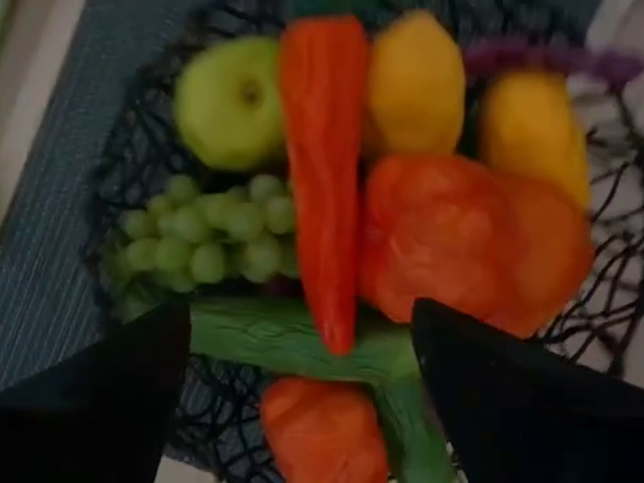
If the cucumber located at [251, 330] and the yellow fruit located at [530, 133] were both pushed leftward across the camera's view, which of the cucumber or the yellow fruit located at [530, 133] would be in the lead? the cucumber
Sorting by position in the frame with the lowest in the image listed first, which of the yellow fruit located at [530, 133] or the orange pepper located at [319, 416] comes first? the orange pepper
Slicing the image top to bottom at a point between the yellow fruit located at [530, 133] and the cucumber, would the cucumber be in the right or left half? left
